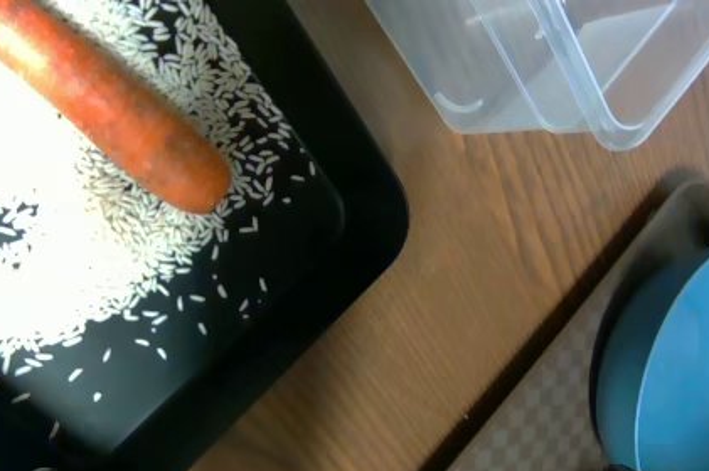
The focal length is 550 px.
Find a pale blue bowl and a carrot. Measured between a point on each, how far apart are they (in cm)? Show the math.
Pale blue bowl: pixel (694, 379), depth ≈ 43.0 cm
Carrot: pixel (130, 123), depth ≈ 18.8 cm
Gap across the image ≈ 37.8 cm
Depth gap = 43.0 − 18.8 = 24.2 cm
Total distance = √(gap across the image² + depth gap²) = √(37.8² + 24.2²) = 44.9 cm
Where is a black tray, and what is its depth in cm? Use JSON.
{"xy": [127, 446], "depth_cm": 23.2}
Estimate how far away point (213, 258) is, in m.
0.238
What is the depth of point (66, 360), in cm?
21.8
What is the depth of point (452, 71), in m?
0.250
